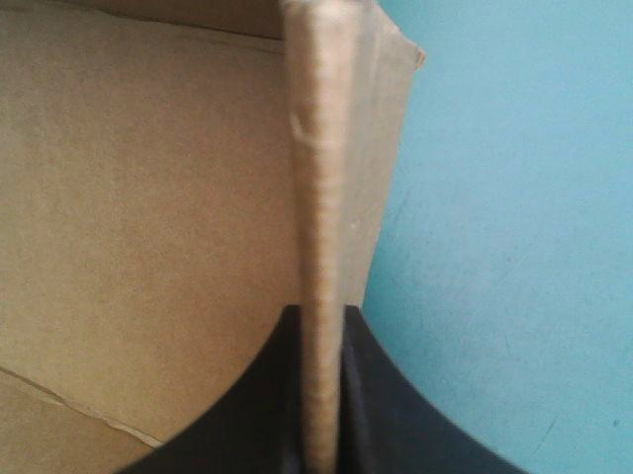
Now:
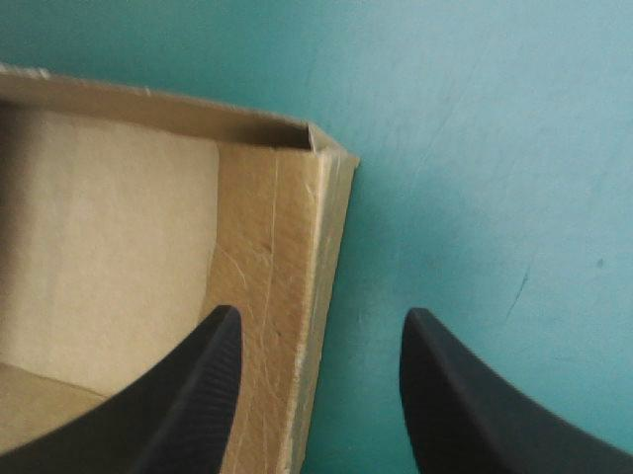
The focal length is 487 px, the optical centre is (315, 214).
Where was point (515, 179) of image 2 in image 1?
[555, 336]
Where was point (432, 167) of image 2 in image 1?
[489, 310]
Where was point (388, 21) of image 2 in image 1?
[471, 189]
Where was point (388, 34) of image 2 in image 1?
[469, 198]
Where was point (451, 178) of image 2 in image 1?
[503, 322]
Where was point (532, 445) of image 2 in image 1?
on the gripper
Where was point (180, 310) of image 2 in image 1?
hidden
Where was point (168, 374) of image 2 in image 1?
on the gripper
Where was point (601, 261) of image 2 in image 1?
[615, 421]
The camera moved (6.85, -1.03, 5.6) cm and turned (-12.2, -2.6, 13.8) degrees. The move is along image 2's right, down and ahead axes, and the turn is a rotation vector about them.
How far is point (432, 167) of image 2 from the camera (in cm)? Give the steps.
Match in image 1: (489, 310)
Lens distortion: small
Without the rotation = (489, 310) rotated by (12.2, 2.6, -13.8) degrees = (518, 160)
Parallax in x = 518 - 432 = 86 px
Pixels from centre = 518 - 315 = 203 px
Depth = (focal length · move right - pixels from centre · move ahead) / parallax = (487 · 6.85 - 203 · 5.6) / 86 = (3335.95 - 1136.8) / 86 = 2199.15 / 86 = 25.6 cm
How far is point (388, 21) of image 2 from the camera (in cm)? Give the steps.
Match in image 1: (471, 189)
Lens distortion: small
Without the rotation = (471, 189) rotated by (12.2, 2.6, -13.8) degrees = (479, 40)
Parallax in x = 479 - 388 = 91 px
Pixels from centre = 479 - 315 = 164 px
Depth = (focal length · move right - pixels from centre · move ahead) / parallax = (487 · 6.85 - 164 · 5.6) / 91 = (3335.95 - 918.4) / 91 = 2417.55 / 91 = 26.6 cm
